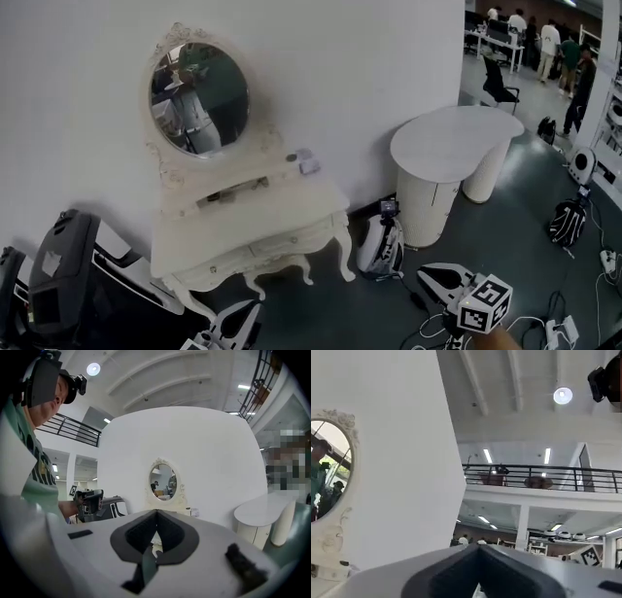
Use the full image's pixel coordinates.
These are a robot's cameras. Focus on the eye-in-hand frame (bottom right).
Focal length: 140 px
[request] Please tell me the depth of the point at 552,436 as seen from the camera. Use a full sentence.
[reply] The scene depth at the point at 552,436 is 4.40 m.
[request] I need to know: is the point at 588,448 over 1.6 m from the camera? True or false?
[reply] True.
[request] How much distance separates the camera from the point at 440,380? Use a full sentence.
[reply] The scene depth at the point at 440,380 is 1.41 m.
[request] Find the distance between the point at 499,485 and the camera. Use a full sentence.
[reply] From the viewpoint of this photo, the point at 499,485 is 4.03 m away.
